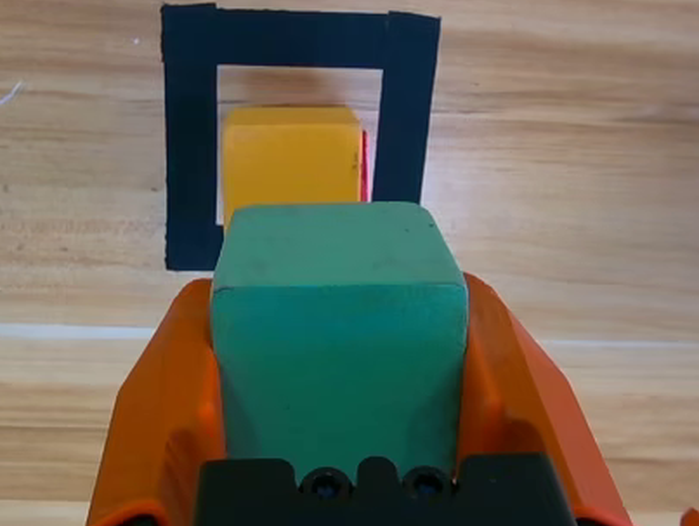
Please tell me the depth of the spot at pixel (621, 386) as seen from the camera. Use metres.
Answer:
0.320 metres.
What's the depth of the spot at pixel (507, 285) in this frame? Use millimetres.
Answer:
297 millimetres.
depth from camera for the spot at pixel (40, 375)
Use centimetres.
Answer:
28.8 centimetres.
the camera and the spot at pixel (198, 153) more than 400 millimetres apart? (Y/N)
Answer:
N.
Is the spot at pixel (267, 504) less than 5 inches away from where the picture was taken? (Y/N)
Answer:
Y.
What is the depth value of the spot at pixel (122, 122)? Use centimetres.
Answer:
25.6 centimetres.
